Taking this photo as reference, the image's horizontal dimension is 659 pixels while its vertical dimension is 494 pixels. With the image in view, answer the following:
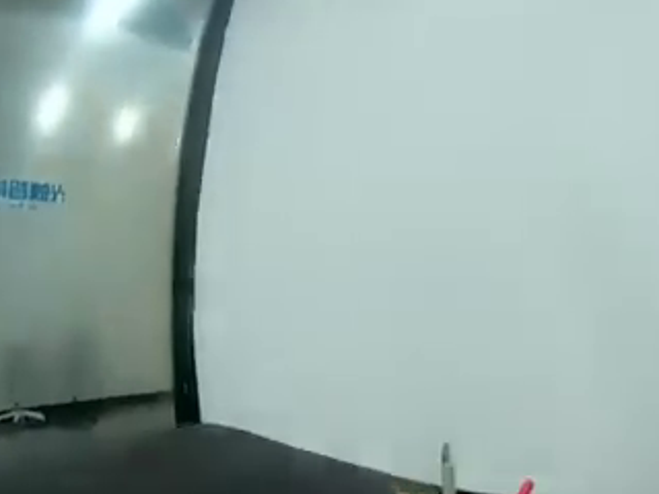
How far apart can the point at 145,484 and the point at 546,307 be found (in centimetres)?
63.6

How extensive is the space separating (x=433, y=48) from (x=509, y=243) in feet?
1.177

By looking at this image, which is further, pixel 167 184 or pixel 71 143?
pixel 167 184

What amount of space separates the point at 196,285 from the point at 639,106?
96.9 cm

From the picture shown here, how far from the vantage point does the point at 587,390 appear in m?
0.433

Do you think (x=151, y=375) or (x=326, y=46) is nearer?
(x=326, y=46)

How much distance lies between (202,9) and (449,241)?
1068mm

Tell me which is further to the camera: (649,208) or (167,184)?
(167,184)

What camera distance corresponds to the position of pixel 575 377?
1.464ft

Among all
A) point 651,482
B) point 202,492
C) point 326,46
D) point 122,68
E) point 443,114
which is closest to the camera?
point 651,482

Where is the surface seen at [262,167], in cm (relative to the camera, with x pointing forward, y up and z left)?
(90.5, 16.9, 14.3)

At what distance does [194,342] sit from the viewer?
3.361 feet

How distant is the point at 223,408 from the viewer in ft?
3.036

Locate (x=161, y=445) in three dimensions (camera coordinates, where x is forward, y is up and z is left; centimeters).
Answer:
(77.3, -37.4, 35.8)

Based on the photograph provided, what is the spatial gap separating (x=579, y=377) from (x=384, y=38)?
648mm

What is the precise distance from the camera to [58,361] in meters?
0.807

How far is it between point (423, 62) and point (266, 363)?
61.6 cm

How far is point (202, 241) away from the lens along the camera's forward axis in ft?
3.401

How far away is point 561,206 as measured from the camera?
1.609 feet

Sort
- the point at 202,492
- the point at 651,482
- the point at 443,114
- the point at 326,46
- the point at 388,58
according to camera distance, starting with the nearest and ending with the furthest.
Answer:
the point at 651,482
the point at 202,492
the point at 443,114
the point at 388,58
the point at 326,46

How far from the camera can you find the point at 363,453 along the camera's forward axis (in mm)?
648

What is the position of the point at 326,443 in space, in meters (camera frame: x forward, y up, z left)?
(0.705, -0.338, 0.014)

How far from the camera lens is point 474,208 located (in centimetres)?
57.2
